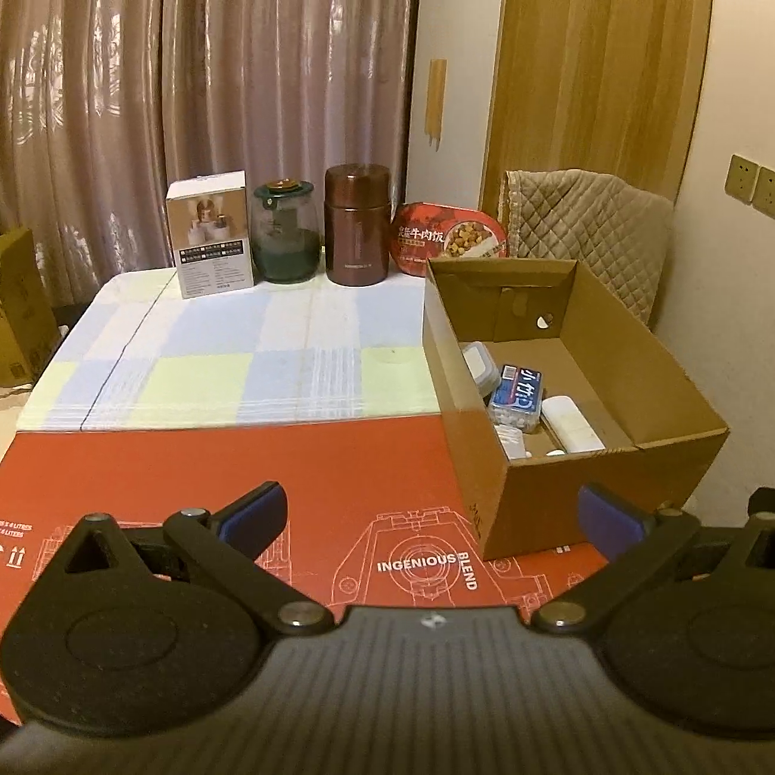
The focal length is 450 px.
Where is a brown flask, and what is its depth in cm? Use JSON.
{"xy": [358, 224], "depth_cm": 67.9}
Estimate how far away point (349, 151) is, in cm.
141.1
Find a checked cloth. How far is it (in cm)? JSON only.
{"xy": [236, 364], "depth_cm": 55.2}
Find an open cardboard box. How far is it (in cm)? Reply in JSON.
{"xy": [671, 382], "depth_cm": 40.4}
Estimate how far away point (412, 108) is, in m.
1.300
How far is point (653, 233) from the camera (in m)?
0.862
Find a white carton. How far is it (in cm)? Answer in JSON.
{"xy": [212, 233], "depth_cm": 62.6}
